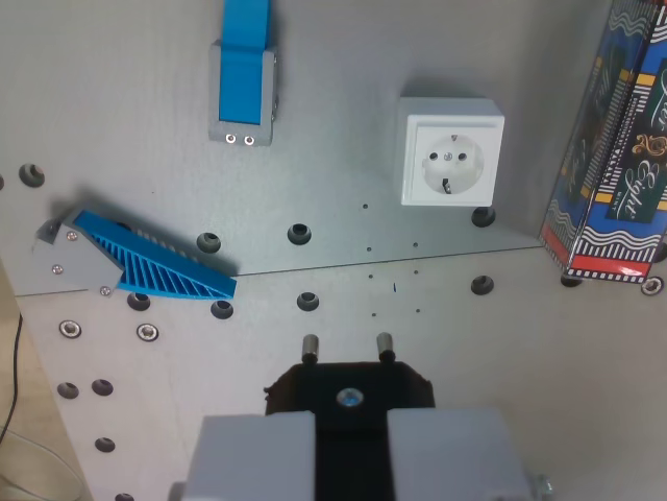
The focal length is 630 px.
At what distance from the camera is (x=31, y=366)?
1.72 metres

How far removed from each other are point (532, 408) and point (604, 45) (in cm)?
31.6

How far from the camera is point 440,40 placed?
0.42 meters

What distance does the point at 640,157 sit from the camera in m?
0.39

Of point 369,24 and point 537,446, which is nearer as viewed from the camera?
point 369,24

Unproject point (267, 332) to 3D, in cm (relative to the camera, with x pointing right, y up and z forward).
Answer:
(-5.7, -6.3, 52.3)

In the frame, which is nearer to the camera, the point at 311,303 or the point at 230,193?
the point at 230,193

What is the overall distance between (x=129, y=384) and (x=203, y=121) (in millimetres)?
244

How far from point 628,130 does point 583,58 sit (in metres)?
0.07

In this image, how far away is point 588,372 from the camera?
0.55 m

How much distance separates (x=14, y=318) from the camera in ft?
5.44

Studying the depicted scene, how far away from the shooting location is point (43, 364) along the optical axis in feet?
1.76

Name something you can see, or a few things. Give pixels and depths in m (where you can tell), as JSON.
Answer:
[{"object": "white socket", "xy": [451, 152], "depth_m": 0.419}, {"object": "grey metal plate", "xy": [344, 125], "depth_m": 0.445}, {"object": "blue strap", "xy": [244, 89], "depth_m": 0.393}, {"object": "black plug", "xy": [349, 387]}, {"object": "tall patterned box", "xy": [617, 157], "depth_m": 0.393}, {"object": "grey bracket", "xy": [240, 132], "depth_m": 0.406}]

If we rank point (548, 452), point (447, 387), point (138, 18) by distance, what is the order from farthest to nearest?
point (548, 452) > point (447, 387) > point (138, 18)

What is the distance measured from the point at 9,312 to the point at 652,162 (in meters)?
1.65

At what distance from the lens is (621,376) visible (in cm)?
55.3

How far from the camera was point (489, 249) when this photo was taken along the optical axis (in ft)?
1.61

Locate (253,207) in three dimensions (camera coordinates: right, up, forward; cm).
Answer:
(-6.2, 3.8, 47.2)
